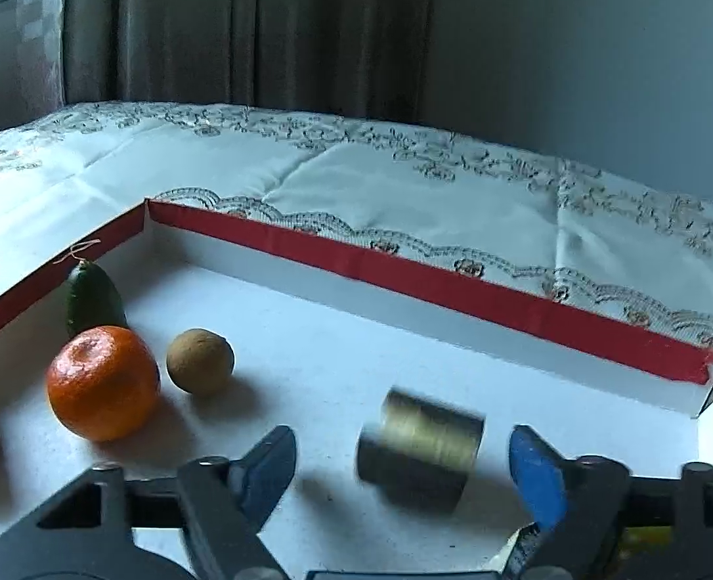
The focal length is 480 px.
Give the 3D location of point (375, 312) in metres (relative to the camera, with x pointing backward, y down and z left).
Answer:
(-0.231, 0.011, -0.009)

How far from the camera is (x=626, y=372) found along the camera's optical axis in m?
0.19

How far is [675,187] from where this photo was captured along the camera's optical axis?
0.88 meters

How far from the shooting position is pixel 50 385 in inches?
6.15

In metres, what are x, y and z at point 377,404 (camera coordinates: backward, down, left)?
(-0.193, 0.046, -0.008)

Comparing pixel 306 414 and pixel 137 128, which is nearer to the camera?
pixel 306 414

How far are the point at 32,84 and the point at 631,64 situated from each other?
1140mm

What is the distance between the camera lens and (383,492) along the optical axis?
0.16m

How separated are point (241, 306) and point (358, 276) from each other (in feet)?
0.20

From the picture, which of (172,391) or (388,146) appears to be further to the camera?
(388,146)

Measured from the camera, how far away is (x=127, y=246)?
10.20 inches

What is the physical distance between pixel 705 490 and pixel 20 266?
0.36m

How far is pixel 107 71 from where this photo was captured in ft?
2.21

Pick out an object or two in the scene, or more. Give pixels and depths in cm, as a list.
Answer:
- brown kiwi-like fruit (199, 360): 18.1 cm

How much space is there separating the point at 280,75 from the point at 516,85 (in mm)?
528

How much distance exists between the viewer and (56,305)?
21.8 centimetres

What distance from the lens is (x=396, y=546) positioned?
144 millimetres

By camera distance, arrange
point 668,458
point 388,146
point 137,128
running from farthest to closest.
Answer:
point 137,128 > point 388,146 > point 668,458
